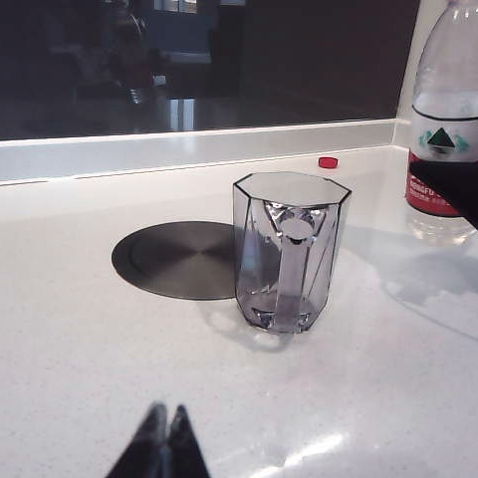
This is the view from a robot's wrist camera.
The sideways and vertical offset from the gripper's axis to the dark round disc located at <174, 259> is 31 mm left and 148 mm down.
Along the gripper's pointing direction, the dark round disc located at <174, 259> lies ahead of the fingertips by 307 mm.
